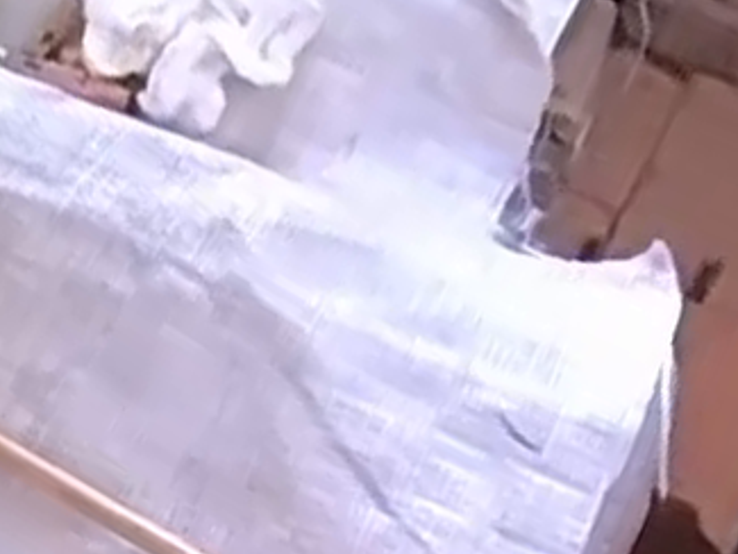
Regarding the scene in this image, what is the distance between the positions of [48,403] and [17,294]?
31 millimetres

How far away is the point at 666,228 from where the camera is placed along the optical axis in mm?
1347

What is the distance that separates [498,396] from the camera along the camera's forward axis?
0.354 metres

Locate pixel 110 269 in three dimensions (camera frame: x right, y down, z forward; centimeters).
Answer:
(-6.2, -0.2, 37.2)

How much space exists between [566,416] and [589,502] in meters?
0.021

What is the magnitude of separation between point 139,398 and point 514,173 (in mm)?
146

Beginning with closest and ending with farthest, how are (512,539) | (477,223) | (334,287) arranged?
(512,539)
(334,287)
(477,223)

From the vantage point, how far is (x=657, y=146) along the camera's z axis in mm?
1304

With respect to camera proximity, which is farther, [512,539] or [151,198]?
[151,198]

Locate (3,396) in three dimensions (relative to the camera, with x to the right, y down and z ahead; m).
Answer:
(-0.084, 0.027, 0.355)

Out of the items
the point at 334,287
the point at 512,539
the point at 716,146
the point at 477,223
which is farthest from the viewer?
the point at 716,146

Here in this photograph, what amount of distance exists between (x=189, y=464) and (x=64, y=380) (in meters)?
0.037

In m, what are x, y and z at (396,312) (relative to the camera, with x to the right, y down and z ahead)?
(0.006, 0.008, 0.366)

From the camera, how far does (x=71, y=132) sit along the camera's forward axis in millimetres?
405

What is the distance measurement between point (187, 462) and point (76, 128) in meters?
0.106

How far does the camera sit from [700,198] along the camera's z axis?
132.8cm

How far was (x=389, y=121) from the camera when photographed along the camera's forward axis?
0.457 meters

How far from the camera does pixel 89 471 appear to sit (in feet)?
1.135

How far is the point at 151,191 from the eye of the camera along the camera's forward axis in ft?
1.276

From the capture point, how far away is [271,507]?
0.339m

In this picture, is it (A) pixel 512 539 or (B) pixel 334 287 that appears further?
(B) pixel 334 287

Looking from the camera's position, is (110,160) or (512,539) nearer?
(512,539)

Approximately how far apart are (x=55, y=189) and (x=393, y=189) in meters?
0.103
